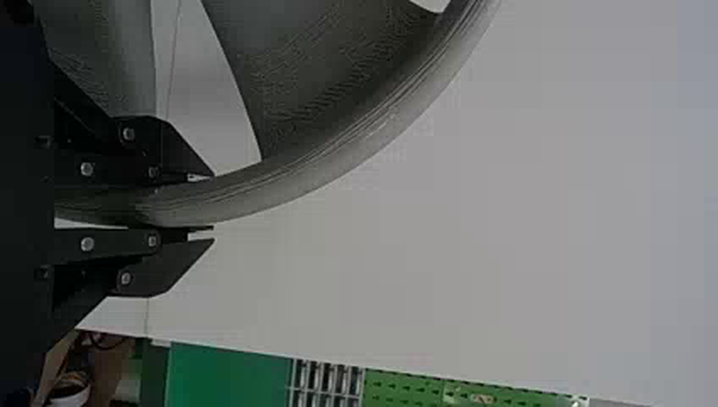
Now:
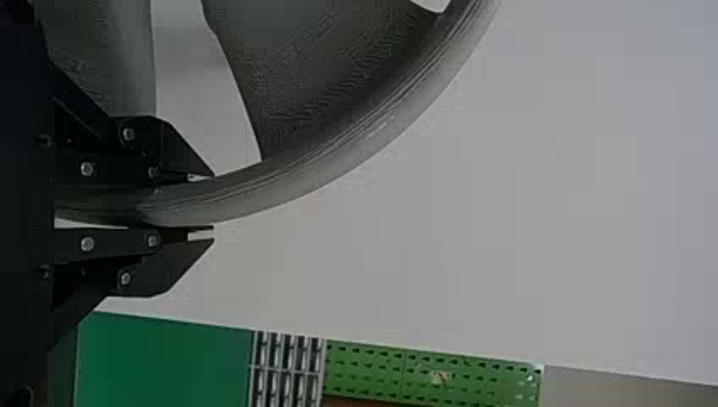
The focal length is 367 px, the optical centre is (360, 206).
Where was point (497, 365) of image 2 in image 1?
[539, 391]
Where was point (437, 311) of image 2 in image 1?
[541, 348]
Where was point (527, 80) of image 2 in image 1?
[635, 110]
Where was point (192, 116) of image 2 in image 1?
hidden
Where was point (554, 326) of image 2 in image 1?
[667, 366]
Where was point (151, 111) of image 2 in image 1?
on the gripper
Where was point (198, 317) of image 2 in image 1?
[293, 352]
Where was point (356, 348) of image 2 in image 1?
[392, 372]
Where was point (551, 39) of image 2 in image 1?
[660, 68]
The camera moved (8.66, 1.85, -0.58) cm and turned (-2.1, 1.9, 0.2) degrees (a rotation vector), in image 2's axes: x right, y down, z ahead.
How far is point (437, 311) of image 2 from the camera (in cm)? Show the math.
Same point in image 1: (541, 348)
Lens distortion: small
Without the rotation = (541, 348) rotated by (2.1, -1.9, -0.2) degrees = (524, 330)
Disparity in x = 524 - 437 = 87 px
Pixels from centre = 524 - 360 = 164 px
Depth = (focal length · move right - pixels from centre · move ahead) / disparity = (367 · 8.66 - 164 · (-0.58)) / 87 = (3178.22 - (-95.12)) / 87 = 3273.34 / 87 = 37.6 cm
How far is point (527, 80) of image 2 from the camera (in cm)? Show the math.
Same point in image 1: (635, 110)
Lens distortion: small
Without the rotation = (635, 110) rotated by (2.1, -1.9, -0.2) degrees = (619, 97)
Disparity in x = 619 - 527 = 92 px
Pixels from centre = 619 - 360 = 259 px
Depth = (focal length · move right - pixels from centre · move ahead) / disparity = (367 · 8.66 - 259 · (-0.58)) / 92 = (3178.22 - (-150.22)) / 92 = 3328.44 / 92 = 36.2 cm
